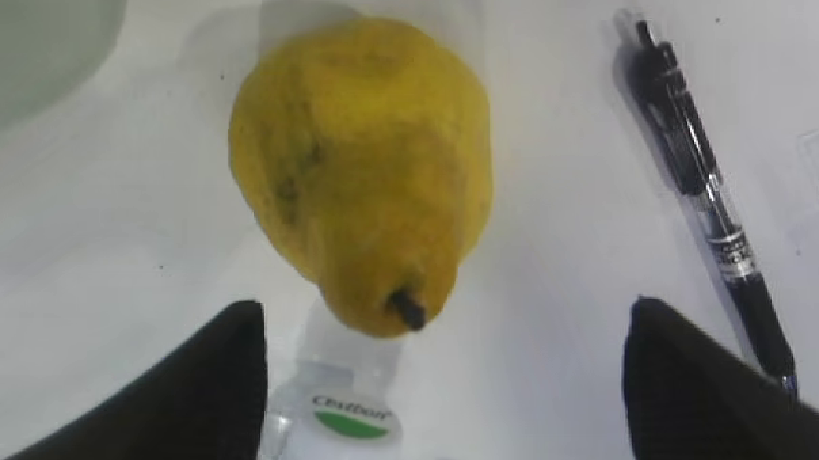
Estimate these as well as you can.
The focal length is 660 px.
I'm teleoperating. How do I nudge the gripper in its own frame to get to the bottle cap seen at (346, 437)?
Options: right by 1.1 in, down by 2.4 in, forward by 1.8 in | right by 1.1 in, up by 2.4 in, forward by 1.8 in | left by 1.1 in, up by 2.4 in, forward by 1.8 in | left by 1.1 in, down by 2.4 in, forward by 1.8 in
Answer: left by 1.1 in, down by 2.4 in, forward by 1.8 in
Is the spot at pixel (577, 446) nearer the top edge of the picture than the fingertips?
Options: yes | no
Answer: no
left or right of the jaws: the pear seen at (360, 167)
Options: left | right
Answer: left
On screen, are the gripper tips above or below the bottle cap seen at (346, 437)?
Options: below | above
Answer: above
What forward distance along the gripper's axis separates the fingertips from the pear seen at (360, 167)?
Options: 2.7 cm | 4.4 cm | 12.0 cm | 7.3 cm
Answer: 2.7 cm
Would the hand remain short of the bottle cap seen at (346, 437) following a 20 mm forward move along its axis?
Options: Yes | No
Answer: Yes
